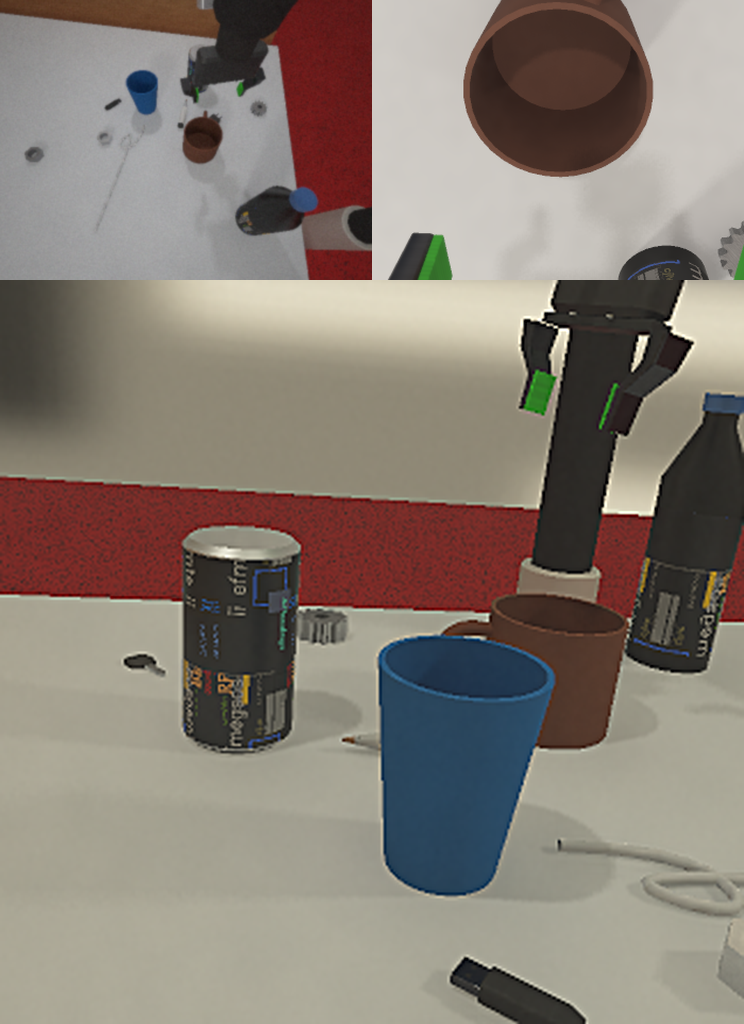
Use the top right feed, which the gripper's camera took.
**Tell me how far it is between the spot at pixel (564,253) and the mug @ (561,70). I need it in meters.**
Around 0.148 m.

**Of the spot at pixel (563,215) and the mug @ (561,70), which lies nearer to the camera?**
Closer: the mug @ (561,70)

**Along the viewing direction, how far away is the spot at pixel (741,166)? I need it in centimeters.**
It's roughly 34.2 cm from the lens.

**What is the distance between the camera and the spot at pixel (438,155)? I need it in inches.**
Depth: 13.6 in.

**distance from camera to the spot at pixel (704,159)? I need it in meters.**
Approximately 0.340 m.

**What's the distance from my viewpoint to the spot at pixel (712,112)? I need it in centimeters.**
Maybe 32.3 cm.

